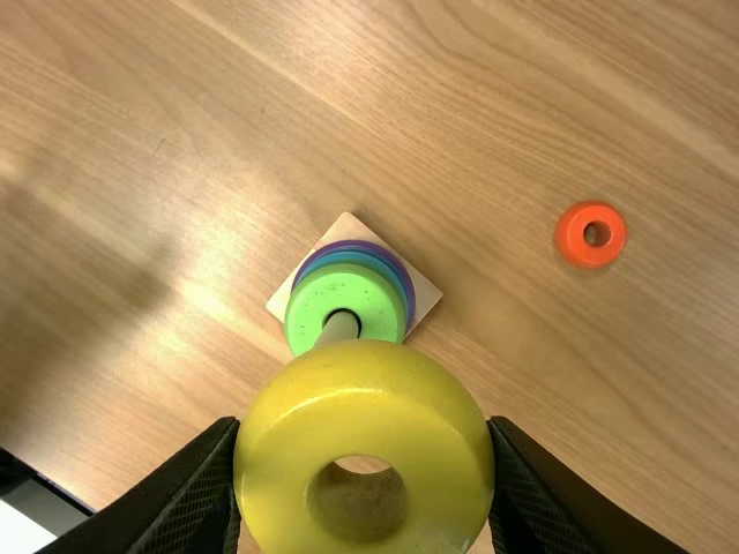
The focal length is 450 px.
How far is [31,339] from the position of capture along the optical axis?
0.323 m

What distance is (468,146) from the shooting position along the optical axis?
0.301m

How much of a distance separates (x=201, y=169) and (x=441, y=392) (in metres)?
0.279

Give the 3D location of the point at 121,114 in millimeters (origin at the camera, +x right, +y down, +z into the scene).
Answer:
(-167, -114, 309)

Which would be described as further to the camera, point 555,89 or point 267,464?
point 555,89

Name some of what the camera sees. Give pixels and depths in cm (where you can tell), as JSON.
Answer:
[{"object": "yellow ring", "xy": [278, 463]}, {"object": "orange ring", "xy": [566, 239]}, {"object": "peg", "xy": [341, 329], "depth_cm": 17.3}, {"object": "table", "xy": [485, 104], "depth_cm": 29.8}]

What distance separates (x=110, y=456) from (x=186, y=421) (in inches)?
2.56

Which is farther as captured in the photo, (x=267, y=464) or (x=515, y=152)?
(x=515, y=152)

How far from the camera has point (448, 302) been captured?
1.016ft

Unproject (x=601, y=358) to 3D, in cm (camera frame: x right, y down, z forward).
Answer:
(16.6, 5.5, 30.8)

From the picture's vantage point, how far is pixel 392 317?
7.50 inches

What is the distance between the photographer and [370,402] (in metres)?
0.075

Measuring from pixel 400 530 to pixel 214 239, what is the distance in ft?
0.872

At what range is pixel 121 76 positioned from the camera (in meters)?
0.307

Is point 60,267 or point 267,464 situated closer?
point 267,464

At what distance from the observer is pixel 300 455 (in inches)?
3.07

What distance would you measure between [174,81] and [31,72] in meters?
0.102

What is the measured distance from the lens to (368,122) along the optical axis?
0.992 feet
